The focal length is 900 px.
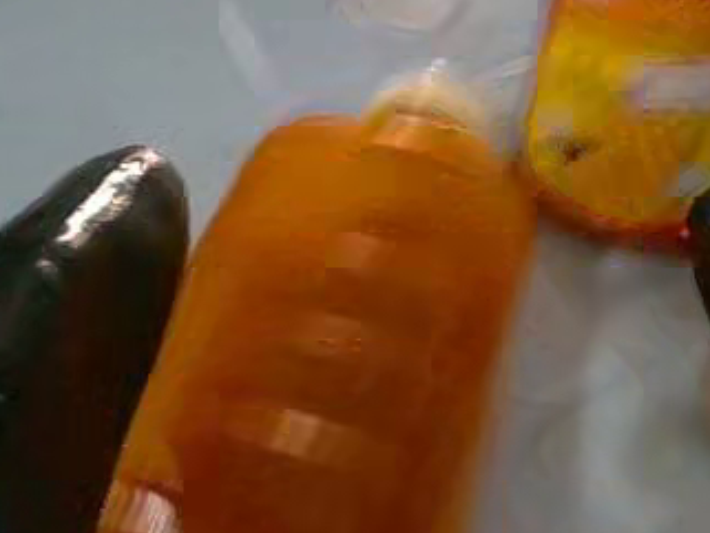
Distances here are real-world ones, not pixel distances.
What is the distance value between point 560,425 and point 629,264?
53 mm

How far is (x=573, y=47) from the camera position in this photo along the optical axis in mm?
191

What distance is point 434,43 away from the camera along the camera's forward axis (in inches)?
11.82

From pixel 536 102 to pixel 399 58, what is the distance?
0.312ft

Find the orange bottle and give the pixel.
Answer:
(319, 447)

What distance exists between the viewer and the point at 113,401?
0.081 metres

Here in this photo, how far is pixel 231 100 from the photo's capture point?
11.01 inches

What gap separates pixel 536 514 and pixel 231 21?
21.6cm

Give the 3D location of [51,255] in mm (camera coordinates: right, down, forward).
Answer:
(-25, -1, 74)

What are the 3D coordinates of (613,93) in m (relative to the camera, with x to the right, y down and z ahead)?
(0.056, -0.037, 0.190)

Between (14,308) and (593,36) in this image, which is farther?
(593,36)

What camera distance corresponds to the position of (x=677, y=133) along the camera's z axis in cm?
19.0

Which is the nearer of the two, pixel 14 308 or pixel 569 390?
pixel 14 308

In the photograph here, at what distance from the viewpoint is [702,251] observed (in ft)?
0.322

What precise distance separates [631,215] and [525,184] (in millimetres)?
31

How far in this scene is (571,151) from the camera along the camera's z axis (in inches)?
8.02

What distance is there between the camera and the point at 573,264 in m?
0.221
